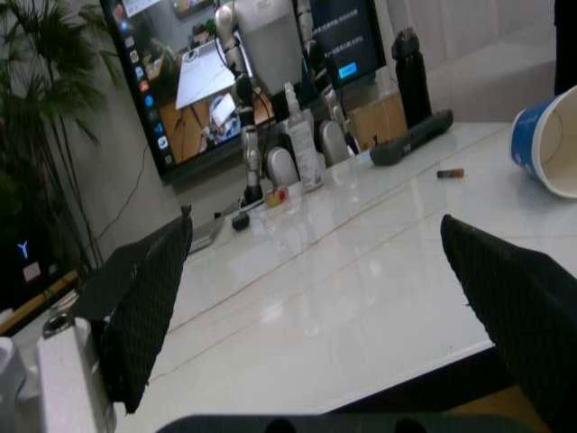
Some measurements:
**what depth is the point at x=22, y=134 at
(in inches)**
87.0

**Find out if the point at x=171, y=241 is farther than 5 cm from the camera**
Yes

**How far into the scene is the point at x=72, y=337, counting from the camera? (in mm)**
64

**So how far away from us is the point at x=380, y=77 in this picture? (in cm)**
224.6

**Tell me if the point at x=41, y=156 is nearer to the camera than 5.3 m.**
Yes

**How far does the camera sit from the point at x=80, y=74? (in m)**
2.373

